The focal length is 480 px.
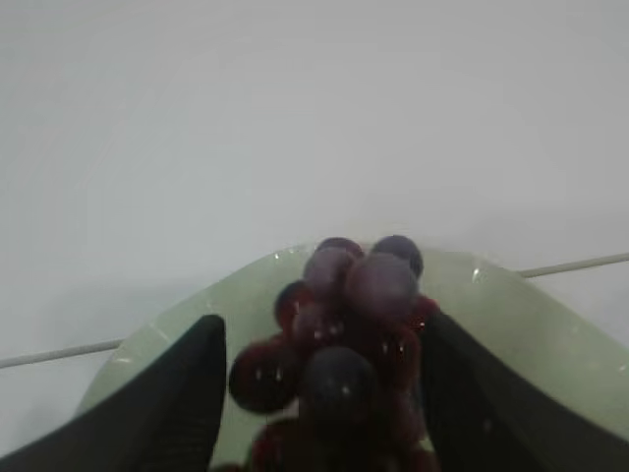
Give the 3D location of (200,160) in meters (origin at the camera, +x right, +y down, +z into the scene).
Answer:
(-0.074, -0.038, 0.314)

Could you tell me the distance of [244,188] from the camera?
295 mm

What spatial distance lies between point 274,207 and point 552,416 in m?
0.22

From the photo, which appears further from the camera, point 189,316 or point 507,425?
point 189,316

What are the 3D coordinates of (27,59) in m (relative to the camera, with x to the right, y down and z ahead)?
(-0.237, -0.132, 0.403)

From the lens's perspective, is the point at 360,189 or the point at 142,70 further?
the point at 142,70

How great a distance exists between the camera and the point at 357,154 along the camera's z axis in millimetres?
308

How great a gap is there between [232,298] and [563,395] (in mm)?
128

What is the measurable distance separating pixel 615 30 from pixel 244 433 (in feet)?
1.29

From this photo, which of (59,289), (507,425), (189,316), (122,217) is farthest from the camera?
(122,217)

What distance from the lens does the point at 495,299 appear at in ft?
0.63

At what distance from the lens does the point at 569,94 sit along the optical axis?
331mm

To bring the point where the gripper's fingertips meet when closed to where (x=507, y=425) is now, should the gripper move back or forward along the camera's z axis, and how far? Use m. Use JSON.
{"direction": "back", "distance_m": 0.048}

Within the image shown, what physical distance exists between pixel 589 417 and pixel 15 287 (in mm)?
273

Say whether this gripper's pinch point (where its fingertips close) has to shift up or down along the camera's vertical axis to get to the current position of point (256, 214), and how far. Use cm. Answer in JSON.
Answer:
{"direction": "up", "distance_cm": 3.5}

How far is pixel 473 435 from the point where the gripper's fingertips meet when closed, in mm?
43

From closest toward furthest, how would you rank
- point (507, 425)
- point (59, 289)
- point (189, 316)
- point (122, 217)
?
point (507, 425)
point (189, 316)
point (59, 289)
point (122, 217)

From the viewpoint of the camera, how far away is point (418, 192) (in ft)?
0.93

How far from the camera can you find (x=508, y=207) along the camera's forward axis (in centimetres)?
27.3

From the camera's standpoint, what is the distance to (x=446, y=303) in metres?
0.20

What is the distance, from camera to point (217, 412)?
0.11m

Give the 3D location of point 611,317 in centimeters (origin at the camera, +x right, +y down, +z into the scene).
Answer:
(13.9, 4.5, 22.8)

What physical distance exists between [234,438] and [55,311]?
0.420 feet

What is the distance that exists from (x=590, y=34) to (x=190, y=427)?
1.342ft

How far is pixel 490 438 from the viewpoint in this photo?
0.256 feet

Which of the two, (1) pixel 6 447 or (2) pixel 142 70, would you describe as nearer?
(1) pixel 6 447

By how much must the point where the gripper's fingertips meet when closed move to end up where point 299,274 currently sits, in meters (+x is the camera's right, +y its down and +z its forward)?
(-0.008, -0.010, 0.073)
